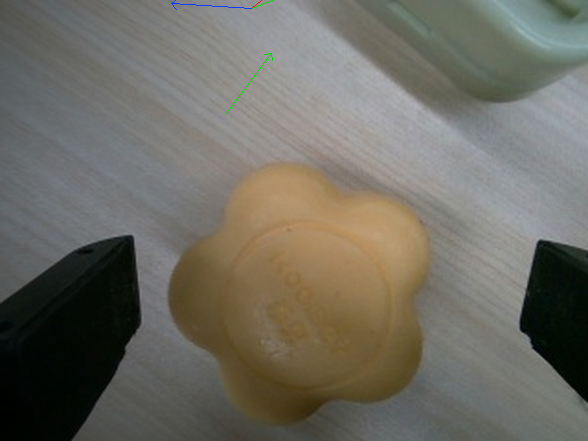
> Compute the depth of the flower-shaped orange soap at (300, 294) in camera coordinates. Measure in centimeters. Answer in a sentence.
I'd estimate 8.8 cm.
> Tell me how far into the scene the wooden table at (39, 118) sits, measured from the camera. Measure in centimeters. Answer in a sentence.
It's roughly 11.9 cm from the lens.
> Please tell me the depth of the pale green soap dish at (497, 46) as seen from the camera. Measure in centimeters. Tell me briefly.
Roughly 9.3 cm from the viewpoint.
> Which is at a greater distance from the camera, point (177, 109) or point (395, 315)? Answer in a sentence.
Point (177, 109) is the farther one.
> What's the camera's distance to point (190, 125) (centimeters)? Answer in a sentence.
Its depth is about 12.0 cm.
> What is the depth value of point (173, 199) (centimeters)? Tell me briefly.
Approximately 12.2 cm.
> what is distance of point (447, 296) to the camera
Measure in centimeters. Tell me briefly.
Somewhere near 12.5 cm.
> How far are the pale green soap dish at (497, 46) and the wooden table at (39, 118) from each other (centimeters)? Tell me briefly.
About 12.8 cm, straight-line.
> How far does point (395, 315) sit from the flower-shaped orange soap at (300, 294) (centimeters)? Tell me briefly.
Close to 2.2 cm.
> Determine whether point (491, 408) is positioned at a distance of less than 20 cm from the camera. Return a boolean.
True
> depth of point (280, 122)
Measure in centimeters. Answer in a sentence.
Its depth is about 11.9 cm.
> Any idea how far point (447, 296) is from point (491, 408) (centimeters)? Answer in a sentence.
I get 4.1 cm.
